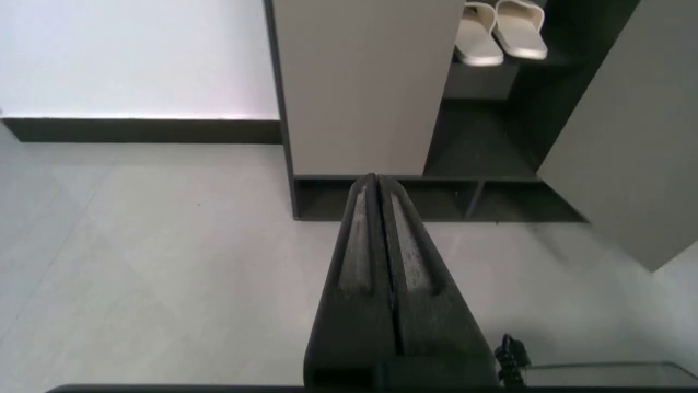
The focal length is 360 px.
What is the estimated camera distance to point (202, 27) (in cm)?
54.1

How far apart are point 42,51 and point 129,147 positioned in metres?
0.188

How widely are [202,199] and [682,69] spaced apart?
0.641 m

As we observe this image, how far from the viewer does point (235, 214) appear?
0.581 m

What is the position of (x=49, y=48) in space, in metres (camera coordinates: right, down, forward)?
(-0.466, -0.230, 0.556)

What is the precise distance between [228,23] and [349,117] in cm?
26.9

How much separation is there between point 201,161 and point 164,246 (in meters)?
0.188

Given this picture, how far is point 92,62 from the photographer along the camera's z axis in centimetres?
57.4

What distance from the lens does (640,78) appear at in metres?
0.384

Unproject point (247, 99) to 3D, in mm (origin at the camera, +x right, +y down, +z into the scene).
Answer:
(-177, -170, 630)

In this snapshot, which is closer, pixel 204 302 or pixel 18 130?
pixel 204 302

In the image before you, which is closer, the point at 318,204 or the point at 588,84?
the point at 588,84

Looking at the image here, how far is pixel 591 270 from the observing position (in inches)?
21.45

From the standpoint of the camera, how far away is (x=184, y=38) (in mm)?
552

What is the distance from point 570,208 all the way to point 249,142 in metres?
0.592

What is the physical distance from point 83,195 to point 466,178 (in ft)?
2.024

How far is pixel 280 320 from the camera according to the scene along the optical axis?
0.465 m

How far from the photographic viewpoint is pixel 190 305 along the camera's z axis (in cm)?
47.1

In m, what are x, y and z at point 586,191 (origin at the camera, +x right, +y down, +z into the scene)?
(0.331, -0.007, 0.496)

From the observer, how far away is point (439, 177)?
0.509 m

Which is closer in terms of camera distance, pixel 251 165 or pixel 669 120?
pixel 669 120
